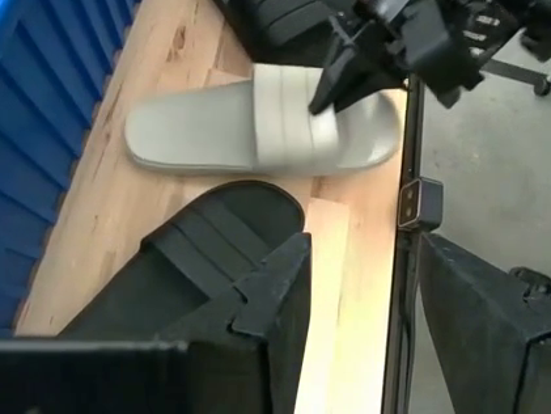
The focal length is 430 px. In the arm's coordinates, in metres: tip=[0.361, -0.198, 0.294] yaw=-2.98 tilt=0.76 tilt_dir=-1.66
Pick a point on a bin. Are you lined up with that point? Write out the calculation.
Bin: pixel (25, 3)
Spot straight below the gripper: (271, 325)
Offset right in the image ≈ -0.164 m
Offset up in the image ≈ 0.158 m
Image right, in the arm's axes = (cos(yaw), sin(yaw)) = (cos(-2.98), sin(-2.98)) = (-0.987, -0.161)
Image up, in the arm's axes = (-sin(yaw), cos(yaw)) = (0.161, -0.987)
Move = offset right · image right + offset up · image up = -0.164 · (-0.987, -0.161) + 0.158 · (0.161, -0.987) = (0.187, -0.130) m
Goal = tip + move = (0.361, -0.198) + (0.187, -0.130) = (0.548, -0.328) m
Distance to move = √(0.187² + (-0.130)²) = 0.228 m
Lined up (within 0.02 m)? 0.228 ≥ 0.02, so no
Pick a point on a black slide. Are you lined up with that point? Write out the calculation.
Black slide: pixel (208, 248)
Spot straight below the gripper: (271, 325)
Offset right in the image ≈ -0.058 m
Offset up in the image ≈ 0.054 m
Image right, in the arm's axes = (cos(yaw), sin(yaw)) = (cos(-2.98), sin(-2.98)) = (-0.987, -0.161)
Image up, in the arm's axes = (-sin(yaw), cos(yaw)) = (0.161, -0.987)
Move = offset right · image right + offset up · image up = -0.058 · (-0.987, -0.161) + 0.054 · (0.161, -0.987) = (0.066, -0.044) m
Goal = tip + move = (0.361, -0.198) + (0.066, -0.044) = (0.427, -0.242) m
Distance to move = √(0.066² + (-0.044)²) = 0.079 m
Lined up (within 0.02 m)? 0.079 ≥ 0.02, so no
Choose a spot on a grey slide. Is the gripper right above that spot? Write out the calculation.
Grey slide: pixel (237, 127)
Spot straight below the gripper: (271, 325)
Offset right in the image ≈ -0.046 m
Offset up in the image ≈ 0.180 m
Image right, in the arm's axes = (cos(yaw), sin(yaw)) = (cos(-2.98), sin(-2.98)) = (-0.987, -0.161)
Image up, in the arm's axes = (-sin(yaw), cos(yaw)) = (0.161, -0.987)
Move = offset right · image right + offset up · image up = -0.046 · (-0.987, -0.161) + 0.180 · (0.161, -0.987) = (0.074, -0.170) m
Goal = tip + move = (0.361, -0.198) + (0.074, -0.170) = (0.435, -0.368) m
Distance to move = √(0.074² + (-0.170)²) = 0.185 m
Lined up (within 0.02 m)? 0.185 ≥ 0.02, so no
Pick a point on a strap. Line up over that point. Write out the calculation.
Strap: pixel (296, 134)
Spot straight below the gripper: (271, 325)
Offset right in the image ≈ 0.007 m
Offset up in the image ≈ 0.156 m
Image right, in the arm's axes = (cos(yaw), sin(yaw)) = (cos(-2.98), sin(-2.98)) = (-0.987, -0.161)
Image up, in the arm's axes = (-sin(yaw), cos(yaw)) = (0.161, -0.987)
Move = offset right · image right + offset up · image up = 0.007 · (-0.987, -0.161) + 0.156 · (0.161, -0.987) = (0.018, -0.155) m
Goal = tip + move = (0.361, -0.198) + (0.018, -0.155) = (0.379, -0.353) m
Distance to move = √(0.018² + (-0.155)²) = 0.156 m
Lined up to begin with (within 0.02 m)? 0.156 ≥ 0.02, so no
